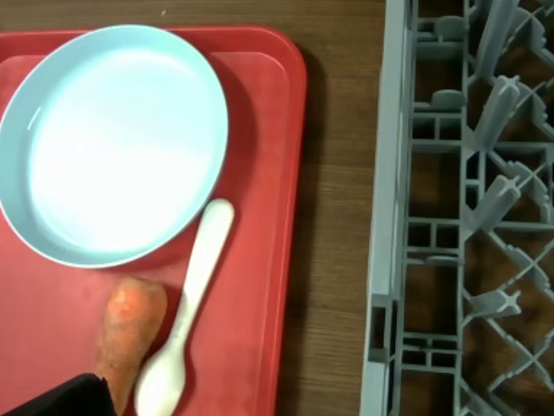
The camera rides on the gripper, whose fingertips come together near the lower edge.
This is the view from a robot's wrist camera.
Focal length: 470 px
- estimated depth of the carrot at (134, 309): 28.8 cm.
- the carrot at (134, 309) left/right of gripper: Left.
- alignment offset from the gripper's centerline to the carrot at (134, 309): 12.0 cm to the left and 9.4 cm down.
